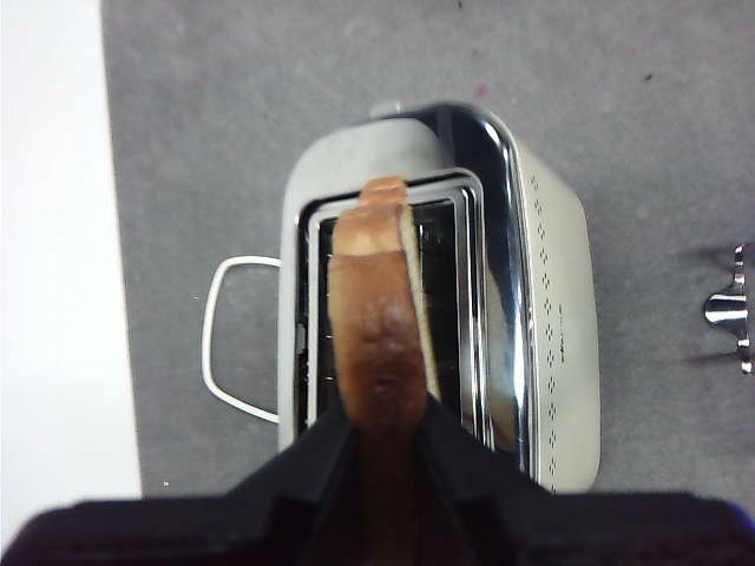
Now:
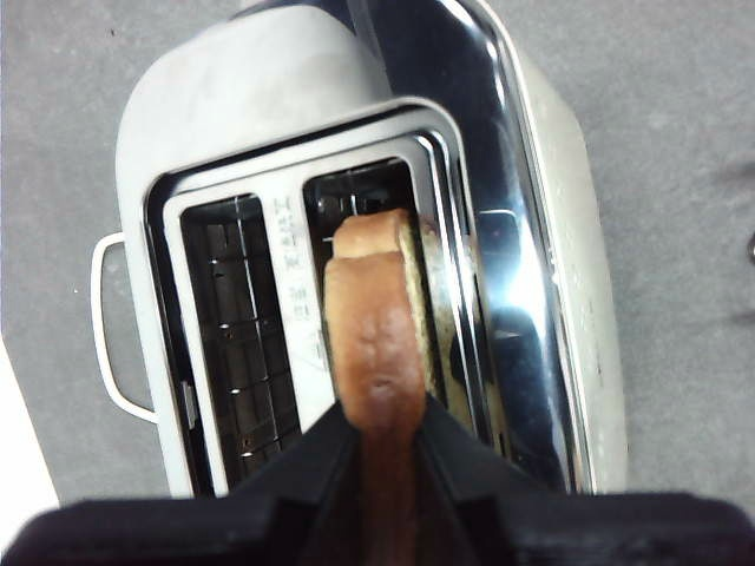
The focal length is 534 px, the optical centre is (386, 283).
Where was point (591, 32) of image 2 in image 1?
[600, 149]
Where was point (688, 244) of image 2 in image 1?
[658, 302]
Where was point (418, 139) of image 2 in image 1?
[461, 191]
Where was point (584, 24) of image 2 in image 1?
[596, 143]
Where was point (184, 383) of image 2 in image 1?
[302, 325]
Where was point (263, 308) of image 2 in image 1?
hidden
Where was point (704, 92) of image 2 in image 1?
[676, 197]
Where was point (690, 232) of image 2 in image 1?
[660, 294]
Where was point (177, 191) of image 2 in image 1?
[320, 210]
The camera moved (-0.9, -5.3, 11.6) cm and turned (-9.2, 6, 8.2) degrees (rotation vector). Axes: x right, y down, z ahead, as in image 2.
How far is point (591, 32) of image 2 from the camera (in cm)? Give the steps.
Match in image 1: (600, 149)
Lens distortion: small
With the camera's turn undone = (600, 149) rotated by (9.2, -6, -8.2) degrees = (520, 33)
Disparity in x = 520 - 591 = -71 px
Pixels from centre = 520 - 386 = 134 px
Depth = (focal length × move right - pixels from centre × move ahead) / disparity = (534 × (-0.9) - 134 × 11.6) / (-71) = (-480.6 - 1554.4) / (-71) = -2035 / (-71) = 28.7 cm
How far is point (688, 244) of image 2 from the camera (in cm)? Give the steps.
Match in image 1: (658, 302)
Lens distortion: small
With the camera's turn undone = (658, 302) rotated by (9.2, -6, -8.2) degrees = (588, 183)
Disparity in x = 588 - 688 = -100 px
Pixels from centre = 588 - 386 = 202 px
Depth = (focal length × move right - pixels from centre × move ahead) / disparity = (534 × (-0.9) - 202 × 11.6) / (-100) = (-480.6 - 2343.2) / (-100) = -2823.8 / (-100) = 28.2 cm
